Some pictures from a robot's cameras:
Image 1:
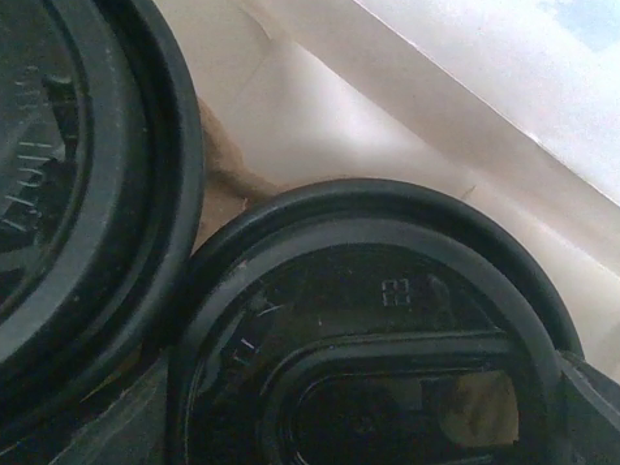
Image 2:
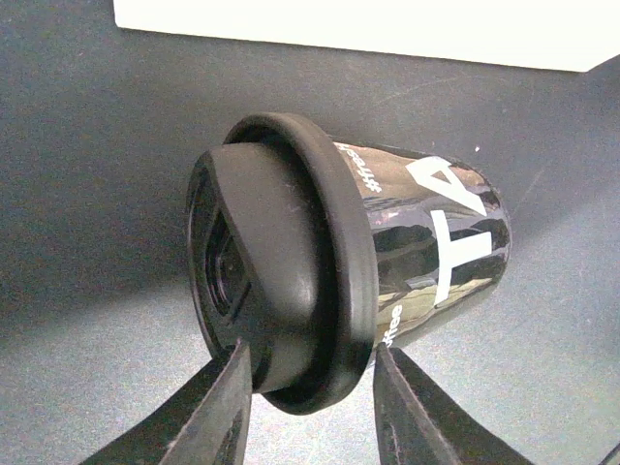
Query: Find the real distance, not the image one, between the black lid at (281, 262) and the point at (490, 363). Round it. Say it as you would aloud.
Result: nineteen centimetres
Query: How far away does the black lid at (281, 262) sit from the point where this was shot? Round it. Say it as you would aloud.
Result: eight centimetres
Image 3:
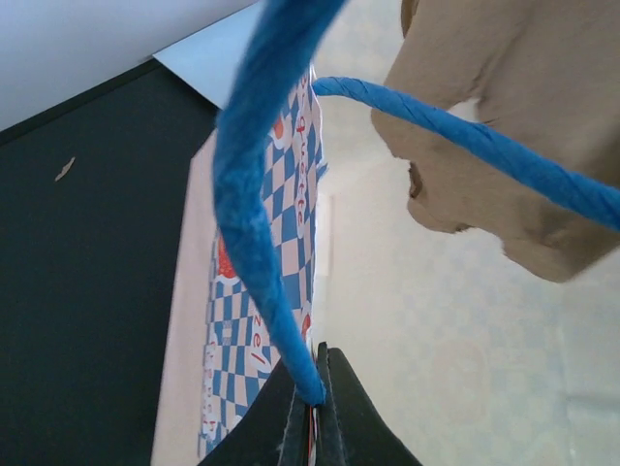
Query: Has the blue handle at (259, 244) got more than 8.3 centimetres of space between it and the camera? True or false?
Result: false
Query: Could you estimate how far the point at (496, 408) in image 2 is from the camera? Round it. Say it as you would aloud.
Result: twenty-two centimetres
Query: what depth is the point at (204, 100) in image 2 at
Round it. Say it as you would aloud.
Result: fifteen centimetres
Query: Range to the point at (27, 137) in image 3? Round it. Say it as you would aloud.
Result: forty-nine centimetres
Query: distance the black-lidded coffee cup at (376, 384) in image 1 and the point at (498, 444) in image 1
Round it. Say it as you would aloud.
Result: two centimetres
